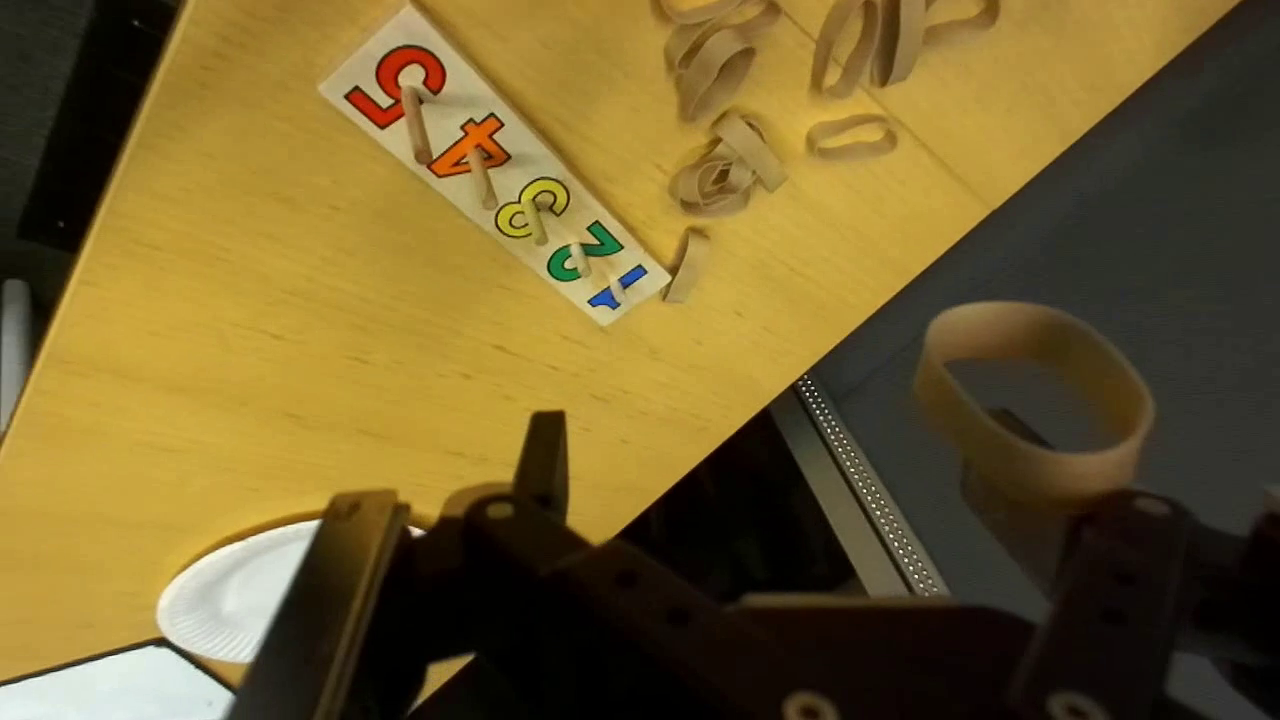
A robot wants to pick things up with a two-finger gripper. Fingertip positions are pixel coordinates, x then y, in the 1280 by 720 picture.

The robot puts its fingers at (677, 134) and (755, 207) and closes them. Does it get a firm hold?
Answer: No

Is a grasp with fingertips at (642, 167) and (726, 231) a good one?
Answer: No

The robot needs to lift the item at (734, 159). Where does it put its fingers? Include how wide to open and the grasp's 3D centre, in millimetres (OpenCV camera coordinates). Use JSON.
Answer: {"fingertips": [[713, 92], [781, 193]], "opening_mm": 85, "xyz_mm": [59, -114, 391]}

